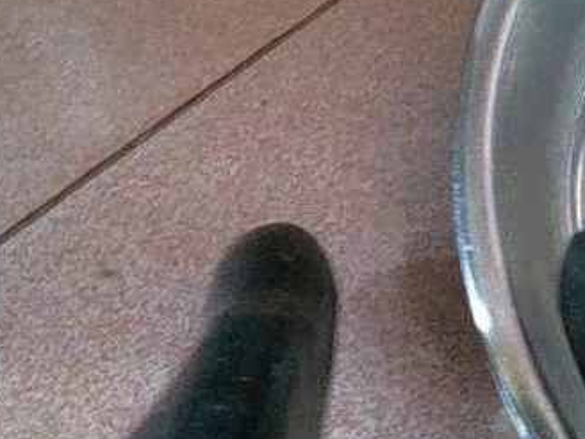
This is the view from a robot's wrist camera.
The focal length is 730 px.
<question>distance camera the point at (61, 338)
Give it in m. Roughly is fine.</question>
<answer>About 0.12 metres</answer>
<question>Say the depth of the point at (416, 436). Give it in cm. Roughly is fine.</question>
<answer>About 11 centimetres</answer>
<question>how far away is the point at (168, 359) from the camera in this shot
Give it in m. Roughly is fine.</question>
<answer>About 0.12 metres</answer>
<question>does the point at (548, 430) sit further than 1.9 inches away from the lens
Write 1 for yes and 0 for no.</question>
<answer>1</answer>
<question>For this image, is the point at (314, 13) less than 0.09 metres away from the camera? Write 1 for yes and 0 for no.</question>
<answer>0</answer>
